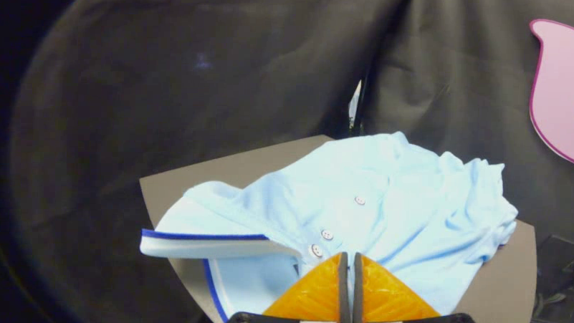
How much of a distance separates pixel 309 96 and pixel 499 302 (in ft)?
1.28

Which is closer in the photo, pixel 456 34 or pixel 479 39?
pixel 479 39

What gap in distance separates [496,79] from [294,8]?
0.38m

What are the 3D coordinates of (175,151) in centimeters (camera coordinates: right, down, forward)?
(-16.1, -1.6, 30.6)

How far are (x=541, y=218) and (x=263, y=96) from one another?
1.895 feet

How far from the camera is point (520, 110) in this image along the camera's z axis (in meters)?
0.25

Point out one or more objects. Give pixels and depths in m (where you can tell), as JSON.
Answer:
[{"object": "grey tabletop", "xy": [504, 293], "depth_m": 0.093}, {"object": "light blue button-up shirt", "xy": [389, 215]}]

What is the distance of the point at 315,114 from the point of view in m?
0.40

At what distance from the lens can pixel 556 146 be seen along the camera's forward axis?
0.654 ft

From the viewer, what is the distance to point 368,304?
0.259 ft

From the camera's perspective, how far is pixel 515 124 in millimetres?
268

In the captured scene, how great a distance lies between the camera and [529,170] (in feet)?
0.85

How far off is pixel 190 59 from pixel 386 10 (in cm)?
34.6

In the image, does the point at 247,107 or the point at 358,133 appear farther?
the point at 358,133

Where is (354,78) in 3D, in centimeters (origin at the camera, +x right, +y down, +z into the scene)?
(11.7, -18.0, 40.2)

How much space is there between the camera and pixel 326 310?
0.259 ft

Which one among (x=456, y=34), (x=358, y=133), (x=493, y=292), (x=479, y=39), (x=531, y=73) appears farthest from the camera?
(x=358, y=133)

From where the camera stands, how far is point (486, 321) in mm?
78
